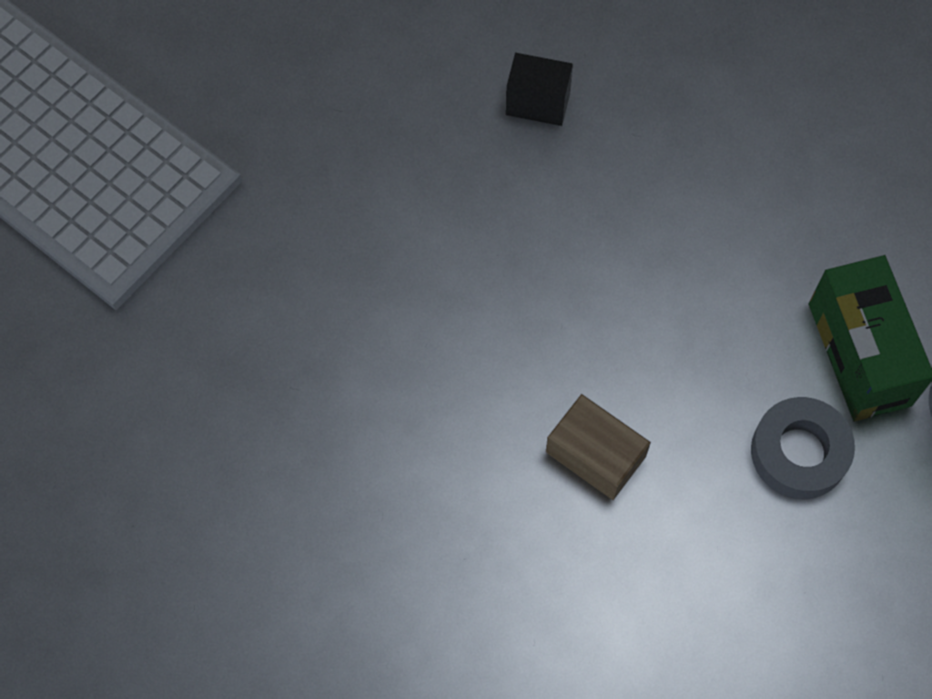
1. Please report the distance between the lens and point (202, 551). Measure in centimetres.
The depth is 96.8 centimetres.
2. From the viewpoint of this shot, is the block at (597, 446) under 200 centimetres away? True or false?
true
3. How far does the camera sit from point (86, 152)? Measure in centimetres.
About 106.1 centimetres from the camera.
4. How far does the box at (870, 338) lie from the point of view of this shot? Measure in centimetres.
95.6 centimetres from the camera.
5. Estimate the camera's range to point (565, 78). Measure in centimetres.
Roughly 105.2 centimetres from the viewpoint.
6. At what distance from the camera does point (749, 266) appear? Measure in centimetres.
I'd estimate 103.9 centimetres.
